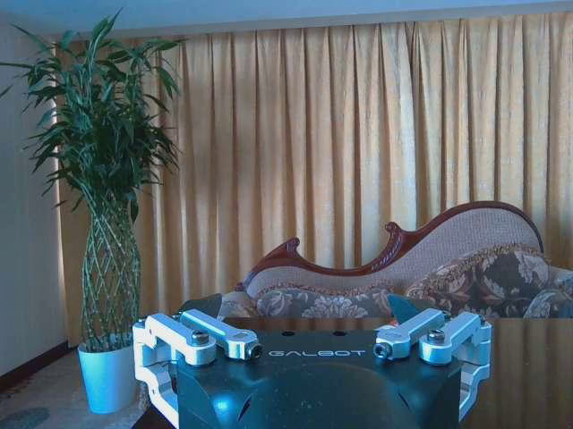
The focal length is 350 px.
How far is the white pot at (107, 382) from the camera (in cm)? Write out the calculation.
Physical size ≈ 32.9 cm
Edges: (105, 352), (110, 412)
Size in pixels = sqrt((110 - 105)^2 + (412 - 352)^2) = 60 px
Depth = focal length * physical size / size in pixels = 350 * 32.9 / 60 = 191.9 cm
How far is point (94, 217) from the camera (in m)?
1.886
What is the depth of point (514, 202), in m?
2.400
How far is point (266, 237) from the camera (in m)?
2.593
